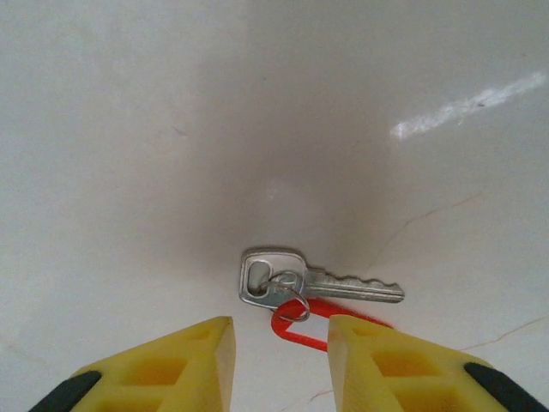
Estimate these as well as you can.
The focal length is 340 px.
Query: I want the depth gap: how far behind the surface at x=331, y=351 is the red tag at x=280, y=326?
A) 17mm B) 31mm
Result: B) 31mm
Query: Length of the straight line joining the red tag at x=280, y=326 and the surface at x=460, y=167?
A) 76mm B) 125mm C) 47mm
Result: A) 76mm
Query: camera to the surface at x=370, y=153 distance pls
A) 81mm B) 168mm
Result: A) 81mm
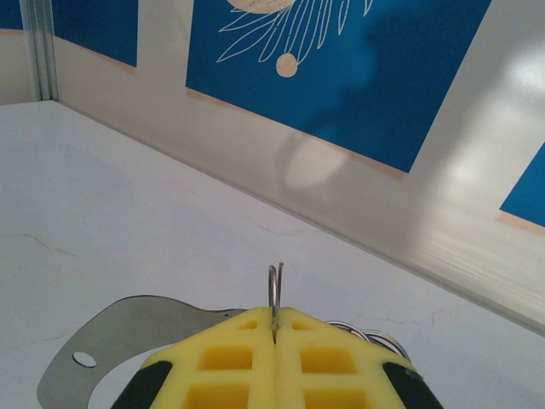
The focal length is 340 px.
Query: I want the depth gap: how far behind the surface at x=186, y=216 is the surface at x=186, y=158?
A) 183mm B) 265mm C) 385mm
Result: A) 183mm
Query: Length of the straight line joining the surface at x=517, y=372 and the surface at x=27, y=49?
A) 1028mm B) 489mm
Result: A) 1028mm
Query: camera to the surface at x=27, y=49 distance pls
A) 400mm B) 725mm
Result: B) 725mm
